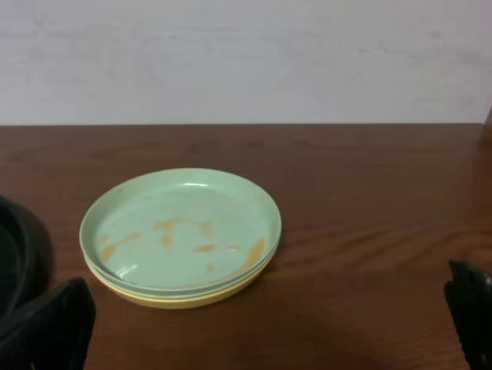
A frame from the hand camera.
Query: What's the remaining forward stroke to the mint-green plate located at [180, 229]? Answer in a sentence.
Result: Only counting the approach direction, the mint-green plate located at [180, 229] is forward of the fingertip plane by 22.7 cm.
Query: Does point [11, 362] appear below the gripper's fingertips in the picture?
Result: Yes.
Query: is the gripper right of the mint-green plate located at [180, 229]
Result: Yes.
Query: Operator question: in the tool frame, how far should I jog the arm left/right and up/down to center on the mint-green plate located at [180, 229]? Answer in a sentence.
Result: The in-plane displacement from the gripper axis to the mint-green plate located at [180, 229] amounts to 8.0 cm left and 13.1 cm down.
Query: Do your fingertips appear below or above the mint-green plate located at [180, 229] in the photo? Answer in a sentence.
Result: In the photo, the fingertips are below the mint-green plate located at [180, 229].
